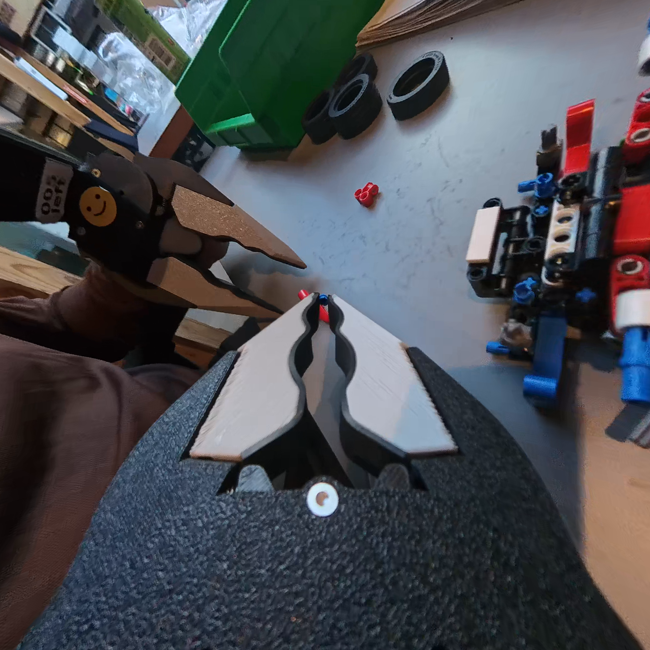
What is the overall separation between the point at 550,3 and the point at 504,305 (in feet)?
0.65

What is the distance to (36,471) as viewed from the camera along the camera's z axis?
6.83 inches

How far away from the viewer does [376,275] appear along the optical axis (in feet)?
0.56

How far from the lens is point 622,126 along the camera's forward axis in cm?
11.7

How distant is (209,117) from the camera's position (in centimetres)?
40.5

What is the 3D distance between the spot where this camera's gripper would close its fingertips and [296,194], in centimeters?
17.0

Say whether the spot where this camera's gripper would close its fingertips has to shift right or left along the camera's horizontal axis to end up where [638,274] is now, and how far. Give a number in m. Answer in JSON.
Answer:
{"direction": "right", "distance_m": 0.088}

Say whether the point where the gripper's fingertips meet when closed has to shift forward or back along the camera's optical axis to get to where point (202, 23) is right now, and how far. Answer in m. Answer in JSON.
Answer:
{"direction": "forward", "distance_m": 0.412}

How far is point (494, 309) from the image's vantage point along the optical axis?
12.2 centimetres

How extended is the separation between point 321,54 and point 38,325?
42.6cm

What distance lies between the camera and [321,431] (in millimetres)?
155

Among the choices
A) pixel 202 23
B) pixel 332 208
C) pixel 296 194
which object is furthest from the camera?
pixel 202 23

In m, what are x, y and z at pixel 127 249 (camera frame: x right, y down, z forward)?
(-0.138, -0.053, 0.190)

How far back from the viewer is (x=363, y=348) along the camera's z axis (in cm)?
9.7

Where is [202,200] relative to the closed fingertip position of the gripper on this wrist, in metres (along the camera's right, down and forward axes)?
(-0.083, -0.071, 0.033)

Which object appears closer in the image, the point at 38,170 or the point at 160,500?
the point at 160,500

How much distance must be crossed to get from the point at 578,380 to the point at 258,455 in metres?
0.11

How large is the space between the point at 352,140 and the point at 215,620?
0.30 meters

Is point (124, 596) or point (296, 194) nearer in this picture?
point (124, 596)

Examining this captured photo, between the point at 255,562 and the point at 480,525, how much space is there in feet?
0.13

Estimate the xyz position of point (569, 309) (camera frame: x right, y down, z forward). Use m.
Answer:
(0.082, -0.005, 0.092)

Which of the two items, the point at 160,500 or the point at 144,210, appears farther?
the point at 144,210

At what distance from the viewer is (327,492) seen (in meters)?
0.05

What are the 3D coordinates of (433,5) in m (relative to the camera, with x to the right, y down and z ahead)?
(0.085, -0.252, 0.215)

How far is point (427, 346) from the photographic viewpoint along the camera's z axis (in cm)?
13.5

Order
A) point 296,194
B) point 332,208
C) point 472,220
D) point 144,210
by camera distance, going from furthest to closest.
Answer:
point 296,194
point 332,208
point 144,210
point 472,220

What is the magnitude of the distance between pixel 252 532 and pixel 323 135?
314 mm
